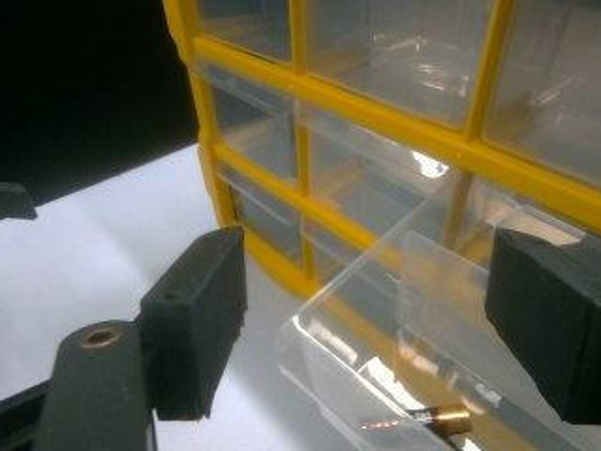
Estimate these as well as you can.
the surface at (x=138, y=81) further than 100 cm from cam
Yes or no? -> No.
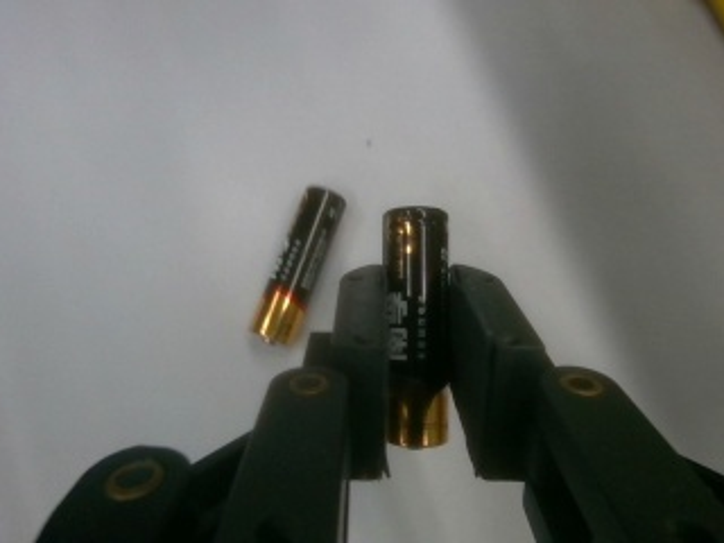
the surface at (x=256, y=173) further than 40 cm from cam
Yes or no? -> No.
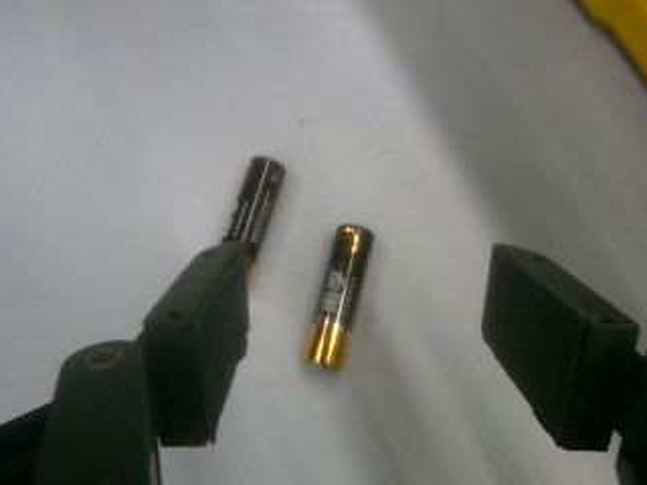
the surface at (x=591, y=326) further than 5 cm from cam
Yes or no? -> Yes.
